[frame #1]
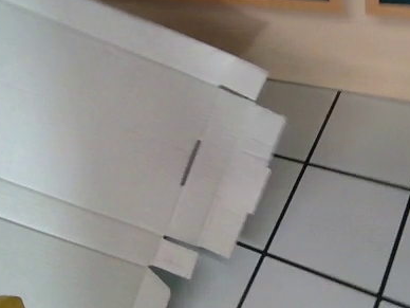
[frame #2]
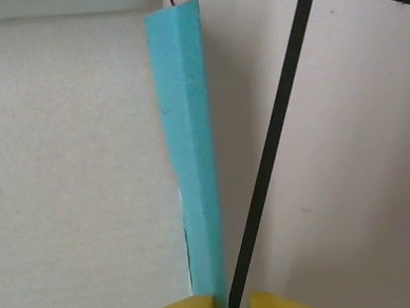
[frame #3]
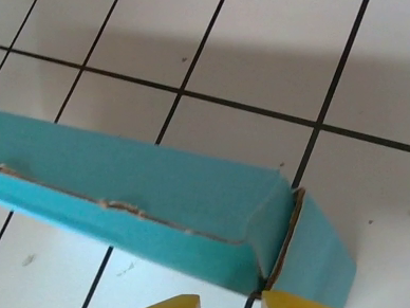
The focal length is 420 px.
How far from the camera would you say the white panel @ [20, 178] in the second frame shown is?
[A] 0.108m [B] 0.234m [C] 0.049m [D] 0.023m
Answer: A
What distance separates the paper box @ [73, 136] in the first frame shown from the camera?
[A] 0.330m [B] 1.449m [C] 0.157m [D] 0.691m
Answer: A
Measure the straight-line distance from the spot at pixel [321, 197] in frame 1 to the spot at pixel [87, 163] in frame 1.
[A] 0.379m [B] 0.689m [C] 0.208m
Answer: C
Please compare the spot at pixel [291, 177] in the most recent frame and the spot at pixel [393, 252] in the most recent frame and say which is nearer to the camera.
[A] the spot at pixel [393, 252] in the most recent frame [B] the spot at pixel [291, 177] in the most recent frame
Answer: A
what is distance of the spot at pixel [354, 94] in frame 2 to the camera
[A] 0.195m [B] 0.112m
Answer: B
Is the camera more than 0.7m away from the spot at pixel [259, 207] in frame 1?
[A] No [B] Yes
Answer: A
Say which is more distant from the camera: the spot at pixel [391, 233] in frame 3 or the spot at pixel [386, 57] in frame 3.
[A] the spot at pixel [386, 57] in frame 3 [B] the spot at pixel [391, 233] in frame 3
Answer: A
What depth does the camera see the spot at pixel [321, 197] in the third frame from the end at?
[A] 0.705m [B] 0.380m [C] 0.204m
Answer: B
